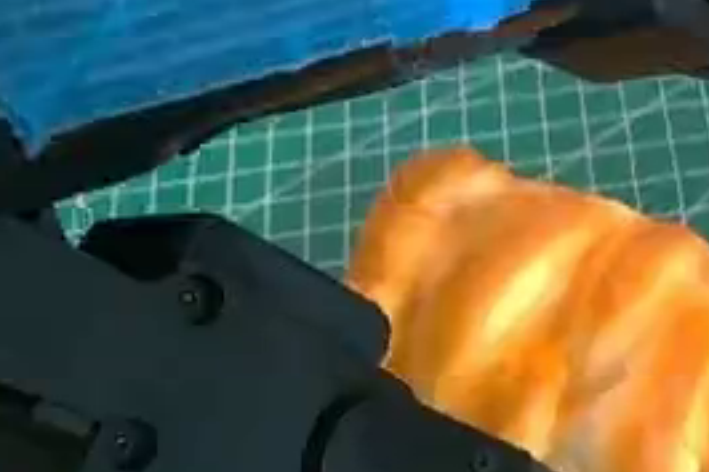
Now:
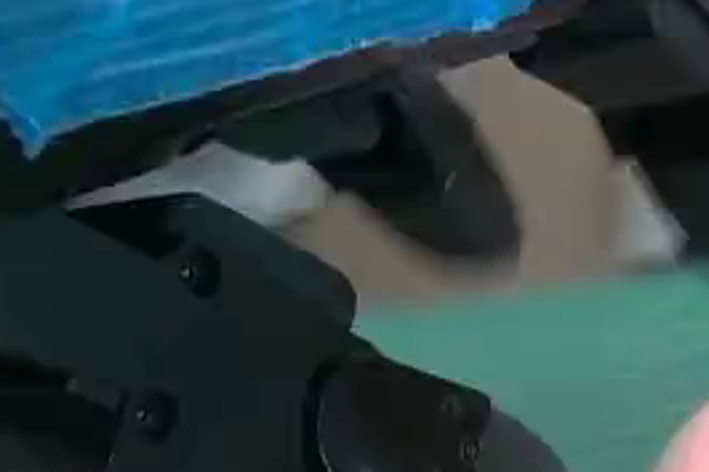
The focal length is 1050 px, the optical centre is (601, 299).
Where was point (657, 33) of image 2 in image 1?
on the gripper
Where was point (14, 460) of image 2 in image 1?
on the gripper
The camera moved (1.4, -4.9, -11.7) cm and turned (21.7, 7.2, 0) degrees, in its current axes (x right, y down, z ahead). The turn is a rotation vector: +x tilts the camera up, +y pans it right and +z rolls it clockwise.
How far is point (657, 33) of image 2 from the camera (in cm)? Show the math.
In image 1: it moves with the camera, so can't triangulate
Estimated depth ≈ 11.3 cm
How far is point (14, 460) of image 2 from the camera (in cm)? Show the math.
In image 1: it moves with the camera, so can't triangulate
Estimated depth ≈ 8.0 cm
